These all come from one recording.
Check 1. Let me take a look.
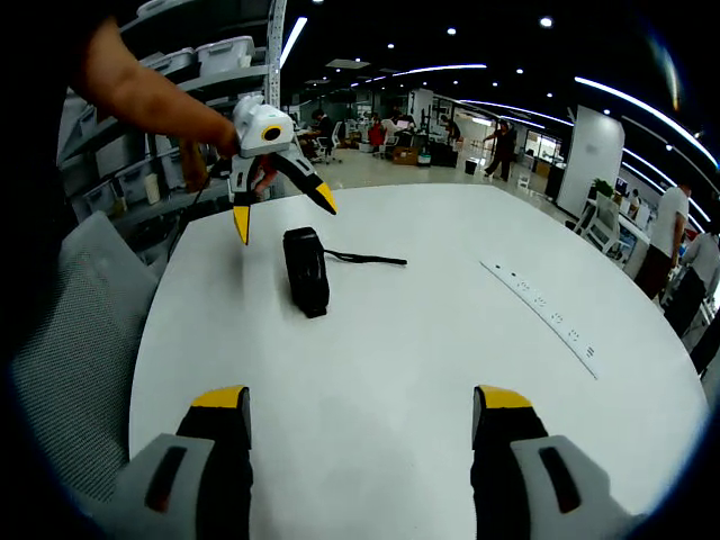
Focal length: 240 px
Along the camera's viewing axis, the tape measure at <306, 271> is 0.26 metres out.
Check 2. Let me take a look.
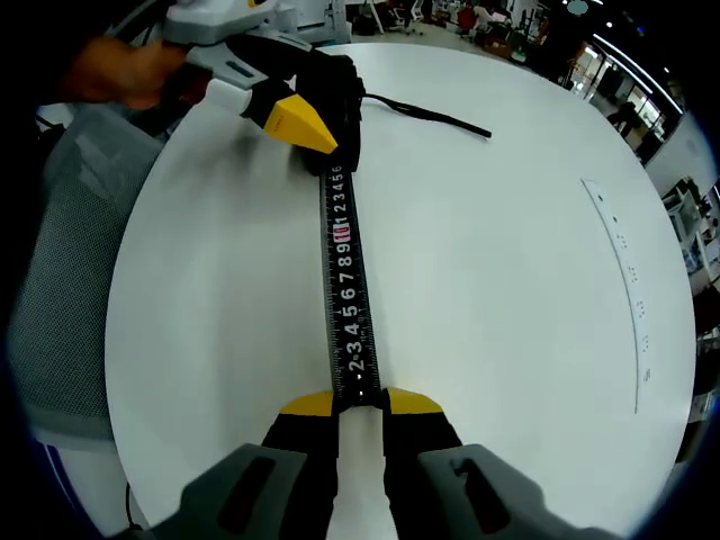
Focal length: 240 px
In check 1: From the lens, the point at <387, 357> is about 0.24 metres away.
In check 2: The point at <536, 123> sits 0.22 metres from the camera.
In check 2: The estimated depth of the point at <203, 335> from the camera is 0.13 metres.
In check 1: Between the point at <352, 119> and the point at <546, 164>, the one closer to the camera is the point at <546, 164>.
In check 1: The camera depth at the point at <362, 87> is 4.86 metres.
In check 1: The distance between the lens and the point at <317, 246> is 0.27 metres.
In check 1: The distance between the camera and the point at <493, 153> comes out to 4.61 metres.
